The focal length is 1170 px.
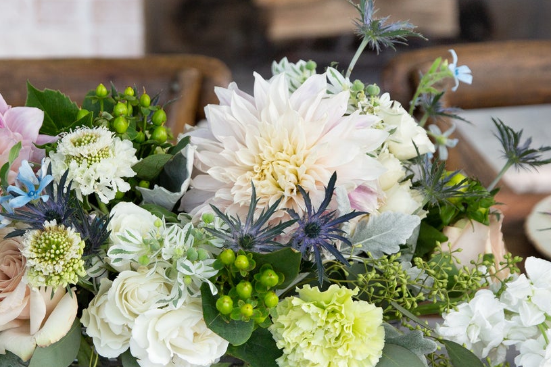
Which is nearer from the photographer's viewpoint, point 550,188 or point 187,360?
point 187,360

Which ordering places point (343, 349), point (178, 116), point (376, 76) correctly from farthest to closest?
point (376, 76) → point (178, 116) → point (343, 349)

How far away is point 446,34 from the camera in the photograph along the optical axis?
11.1 ft

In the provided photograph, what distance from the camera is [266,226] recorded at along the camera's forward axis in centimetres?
76

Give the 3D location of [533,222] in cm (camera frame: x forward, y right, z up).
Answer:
(132, 28, -4)

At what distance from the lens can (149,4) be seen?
3.35 meters

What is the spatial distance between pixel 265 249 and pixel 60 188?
0.14 meters

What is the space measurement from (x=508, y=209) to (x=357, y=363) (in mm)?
720

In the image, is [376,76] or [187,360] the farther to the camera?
[376,76]

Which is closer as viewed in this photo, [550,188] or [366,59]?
[550,188]

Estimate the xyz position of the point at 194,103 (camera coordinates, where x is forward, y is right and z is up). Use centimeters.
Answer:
(167, -12, 11)

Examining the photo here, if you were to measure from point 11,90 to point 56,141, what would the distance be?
879mm

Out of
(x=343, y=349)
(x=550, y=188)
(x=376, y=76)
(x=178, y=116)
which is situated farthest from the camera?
(x=376, y=76)

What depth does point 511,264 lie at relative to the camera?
0.84 meters

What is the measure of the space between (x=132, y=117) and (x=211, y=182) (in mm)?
79

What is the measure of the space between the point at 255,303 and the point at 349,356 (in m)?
0.07

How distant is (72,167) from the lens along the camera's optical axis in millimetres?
757

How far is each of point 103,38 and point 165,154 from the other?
2.12 metres

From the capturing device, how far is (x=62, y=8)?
2.86m

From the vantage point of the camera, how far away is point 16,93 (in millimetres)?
1645

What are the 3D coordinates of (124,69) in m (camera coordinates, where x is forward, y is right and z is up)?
(1.69, -0.22, 0.16)

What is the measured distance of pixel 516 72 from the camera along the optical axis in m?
1.70

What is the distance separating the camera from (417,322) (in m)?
0.82
